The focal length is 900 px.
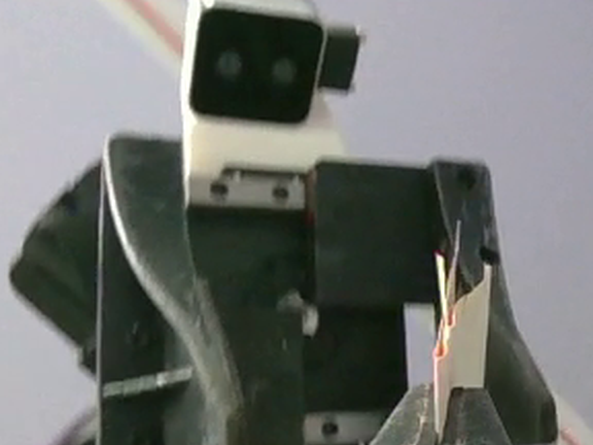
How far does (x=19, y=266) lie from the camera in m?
0.388

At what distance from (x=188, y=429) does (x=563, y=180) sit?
28.65 inches

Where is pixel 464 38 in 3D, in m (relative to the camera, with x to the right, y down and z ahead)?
(0.170, -0.185, 0.897)

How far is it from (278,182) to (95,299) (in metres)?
0.101

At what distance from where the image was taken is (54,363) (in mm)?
856

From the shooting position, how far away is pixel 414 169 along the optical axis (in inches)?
12.35

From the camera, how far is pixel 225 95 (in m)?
0.314

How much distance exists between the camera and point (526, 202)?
0.889m

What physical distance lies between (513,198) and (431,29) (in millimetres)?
186

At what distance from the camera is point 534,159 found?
895mm

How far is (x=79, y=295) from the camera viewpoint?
1.222ft

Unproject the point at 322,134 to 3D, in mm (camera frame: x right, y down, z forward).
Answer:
(11, -31, 326)

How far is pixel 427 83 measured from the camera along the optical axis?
2.910 feet

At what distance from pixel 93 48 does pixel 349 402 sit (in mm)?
653

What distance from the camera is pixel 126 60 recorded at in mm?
886

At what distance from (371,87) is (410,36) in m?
0.066

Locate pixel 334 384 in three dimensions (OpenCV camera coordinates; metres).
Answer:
(0.013, 0.054, 0.299)
